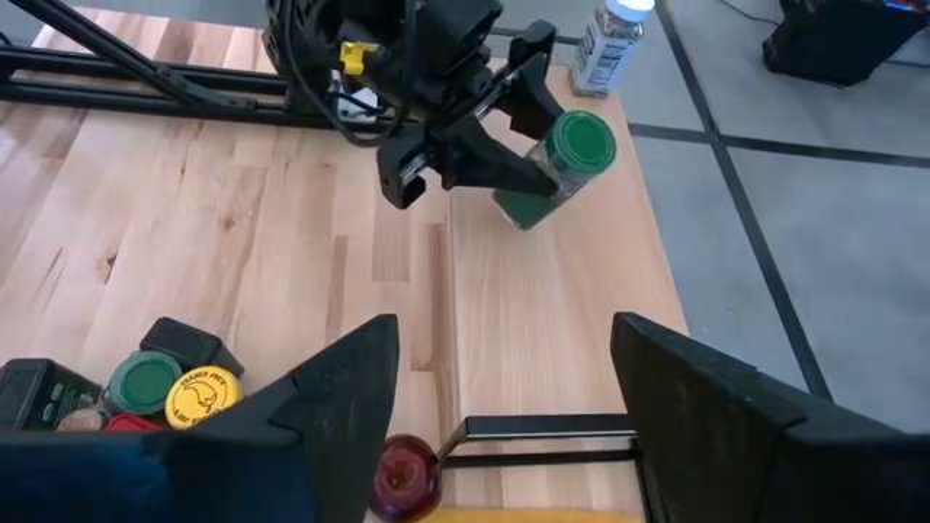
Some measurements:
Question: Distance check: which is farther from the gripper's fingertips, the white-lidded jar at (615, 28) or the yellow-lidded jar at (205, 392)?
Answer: The white-lidded jar

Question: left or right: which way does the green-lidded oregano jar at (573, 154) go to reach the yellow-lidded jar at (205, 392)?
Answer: Left

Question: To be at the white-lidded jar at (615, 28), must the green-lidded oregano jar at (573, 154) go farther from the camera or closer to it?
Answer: Farther

